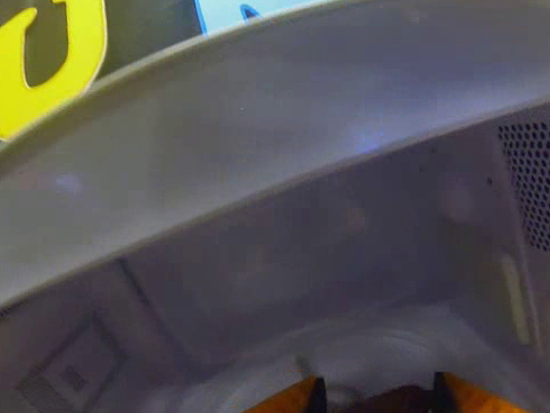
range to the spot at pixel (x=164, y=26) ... 46.1 centimetres
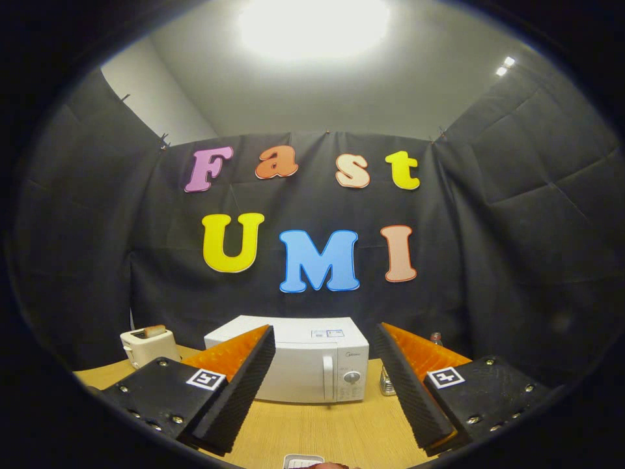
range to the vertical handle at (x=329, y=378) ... 38.1 centimetres
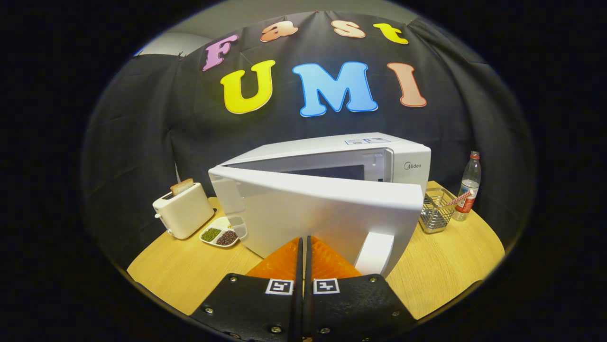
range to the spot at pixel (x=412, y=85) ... 47.9 centimetres
